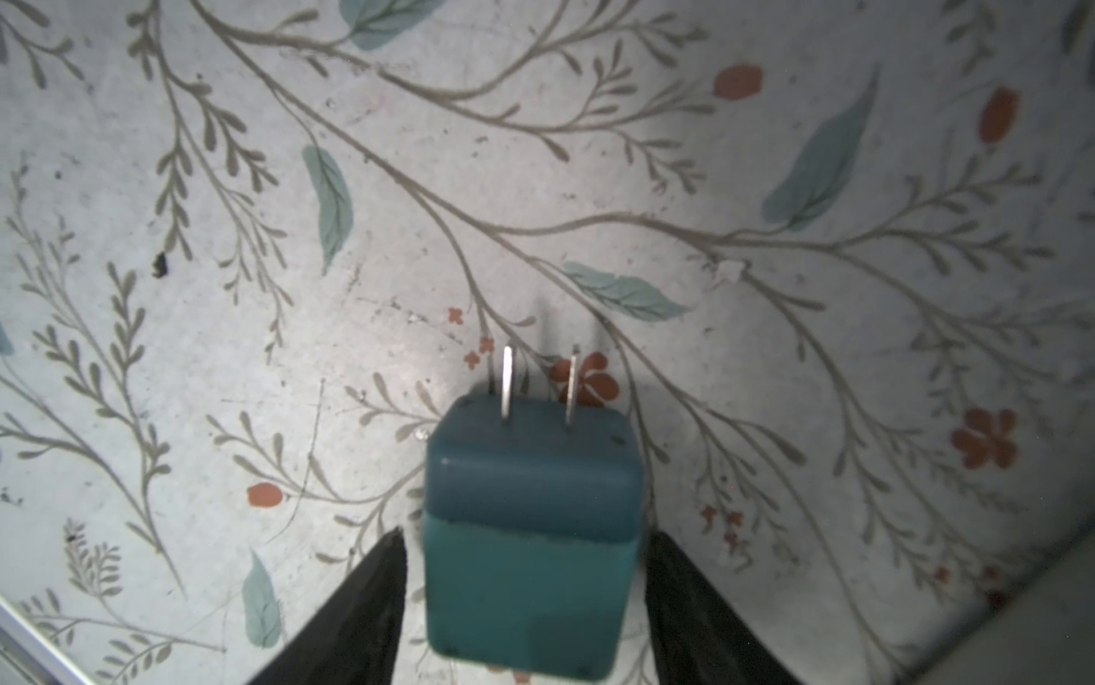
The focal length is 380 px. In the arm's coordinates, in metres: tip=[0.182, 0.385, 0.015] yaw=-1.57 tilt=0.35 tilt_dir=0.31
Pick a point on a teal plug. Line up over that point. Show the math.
Teal plug: at (534, 474)
Going straight down, the gripper lands at: (523, 552)
Gap right in the image ≈ 0.004 m
Gap up in the image ≈ 0.029 m
Image right, in the arm's axes = (cos(yaw), sin(yaw)) = (cos(-1.57), sin(-1.57)) = (0.001, -1.000)
Image up, in the arm's axes = (-sin(yaw), cos(yaw)) = (1.000, 0.001)
Move = gap right · image right + gap up · image up = 0.004 · (0.001, -1.000) + 0.029 · (1.000, 0.001) = (0.029, -0.004) m
New position = tip + move = (0.182, 0.385) + (0.029, -0.004) = (0.211, 0.381) m
Length of the move = √(0.029² + (-0.004)²) = 0.029 m
Lined up before the move (within 0.02 m)? 0.029 ≥ 0.02, so no
